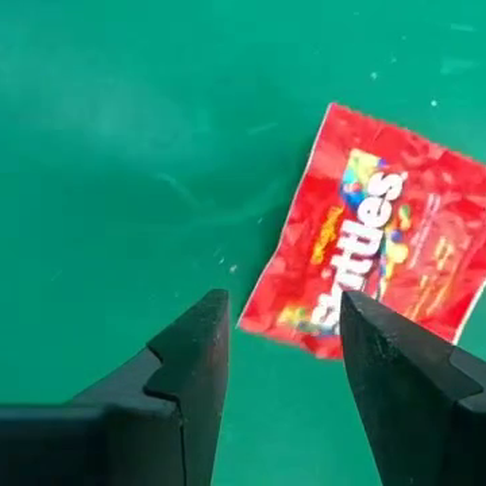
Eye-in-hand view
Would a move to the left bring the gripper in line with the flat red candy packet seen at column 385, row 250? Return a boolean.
false
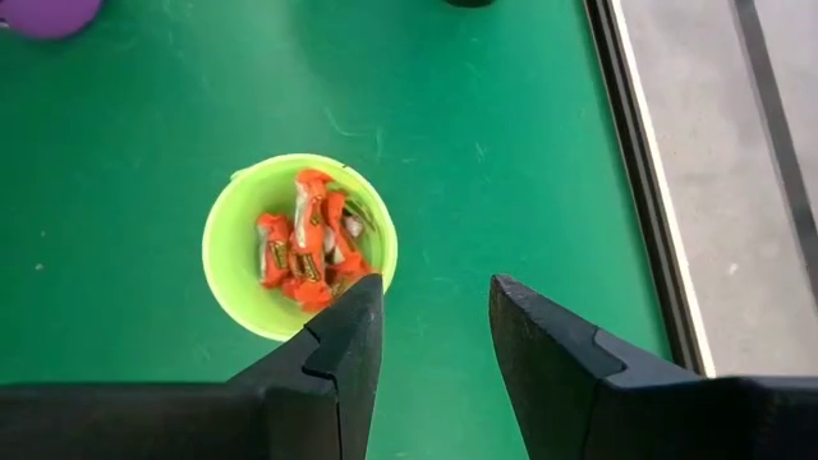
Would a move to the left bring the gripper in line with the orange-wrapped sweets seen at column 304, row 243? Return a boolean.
true
